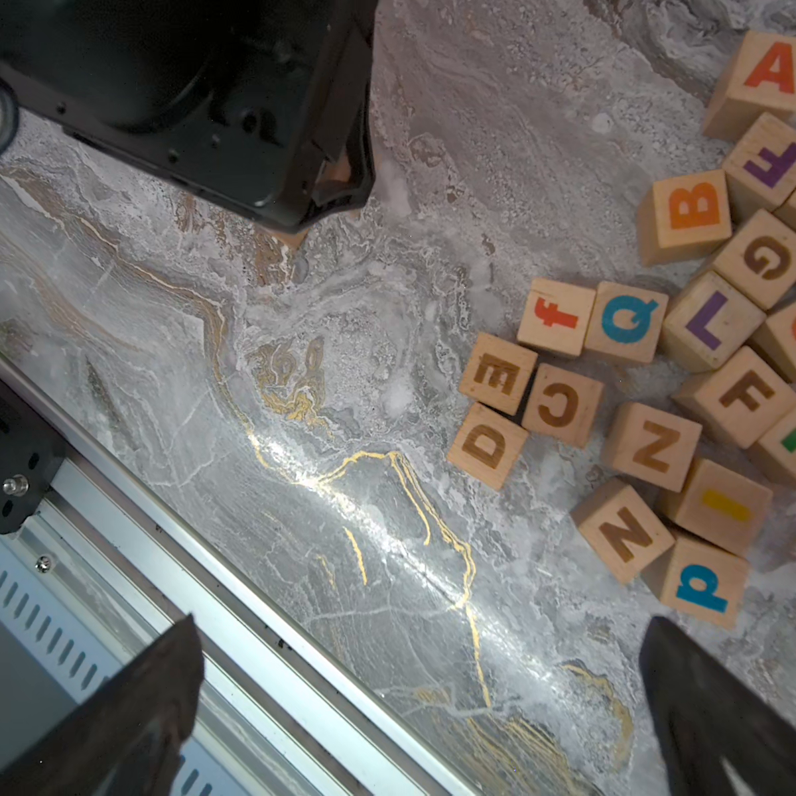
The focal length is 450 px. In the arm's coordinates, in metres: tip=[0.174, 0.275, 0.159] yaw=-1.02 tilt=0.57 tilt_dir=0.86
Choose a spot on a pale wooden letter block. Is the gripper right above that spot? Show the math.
Pale wooden letter block: pixel (628, 537)
Spot straight below the gripper: (468, 515)
Gap right in the picture ~ 0.074 m
Gap up in the picture ~ -0.001 m
Picture right, in the arm's axes = (cos(yaw), sin(yaw)) = (cos(-1.02), sin(-1.02)) = (0.523, -0.852)
Picture up, in the arm's axes = (-sin(yaw), cos(yaw)) = (0.852, 0.523)
Move = gap right * picture right + gap up * picture up = 0.074 * (0.523, -0.852) + (-0.001) * (0.852, 0.523) = (0.038, -0.064) m
Target = tip + move = (0.174, 0.275) + (0.038, -0.064) = (0.212, 0.211) m
Distance to move = sqrt(0.038**2 + (-0.064)**2) = 0.074 m
Lined up (within 0.02 m)? 0.074 >= 0.02, so no
